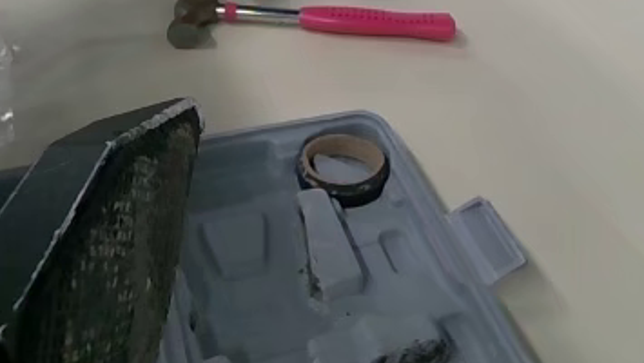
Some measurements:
estimated width of the tape roll @ (347, 146)	0.044 metres
viewer distance to the tape roll @ (347, 146)	0.349 metres
